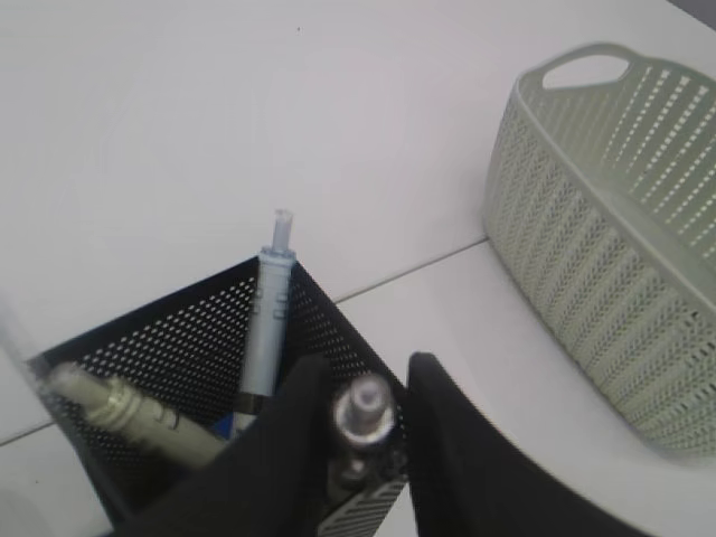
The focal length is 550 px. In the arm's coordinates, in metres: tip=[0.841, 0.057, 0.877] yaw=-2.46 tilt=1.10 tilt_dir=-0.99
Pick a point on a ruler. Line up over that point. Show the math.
Ruler: pixel (12, 331)
Where the gripper would land: below the picture
Offset right in the picture ≈ -0.135 m
Offset up in the picture ≈ 0.078 m
Picture right, in the arm's axes = (cos(yaw), sin(yaw)) = (cos(-2.46), sin(-2.46)) = (-0.777, -0.630)
Picture up, in the arm's axes = (-sin(yaw), cos(yaw)) = (0.630, -0.777)
Move = offset right × picture right + offset up × picture up = -0.135 × (-0.777, -0.630) + 0.078 × (0.630, -0.777) = (0.154, 0.024) m
New position = tip + move = (0.841, 0.057) + (0.154, 0.024) = (0.995, 0.081) m
Length of the move = √(0.154² + 0.024²) = 0.156 m
Already lined up (within 0.02 m)? 0.156 ≥ 0.02, so no
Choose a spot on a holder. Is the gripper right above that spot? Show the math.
Holder: pixel (167, 347)
Where the gripper would land: below the picture
Offset right in the picture ≈ -0.052 m
Offset up in the picture ≈ 0.027 m
Picture right, in the arm's axes = (cos(yaw), sin(yaw)) = (cos(-2.46), sin(-2.46)) = (-0.777, -0.630)
Picture up, in the arm's axes = (-sin(yaw), cos(yaw)) = (0.630, -0.777)
Move = offset right × picture right + offset up × picture up = -0.052 × (-0.777, -0.630) + 0.027 × (0.630, -0.777) = (0.057, 0.012) m
New position = tip + move = (0.841, 0.057) + (0.057, 0.012) = (0.898, 0.069) m
Length of the move = √(0.057² + 0.012²) = 0.058 m
Lined up (within 0.02 m)? 0.058 ≥ 0.02, so no
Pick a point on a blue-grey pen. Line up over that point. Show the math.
Blue-grey pen: pixel (270, 302)
Where the gripper would land: below the picture
Offset right in the picture ≈ -0.024 m
Offset up in the picture ≈ 0.034 m
Picture right, in the arm's axes = (cos(yaw), sin(yaw)) = (cos(-2.46), sin(-2.46)) = (-0.777, -0.630)
Picture up, in the arm's axes = (-sin(yaw), cos(yaw)) = (0.630, -0.777)
Move = offset right × picture right + offset up × picture up = -0.024 × (-0.777, -0.630) + 0.034 × (0.630, -0.777) = (0.040, -0.011) m
New position = tip + move = (0.841, 0.057) + (0.040, -0.011) = (0.881, 0.046) m
Length of the move = √(0.040² + (-0.011)²) = 0.041 m
Already lined up (within 0.02 m)? 0.041 ≥ 0.02, so no
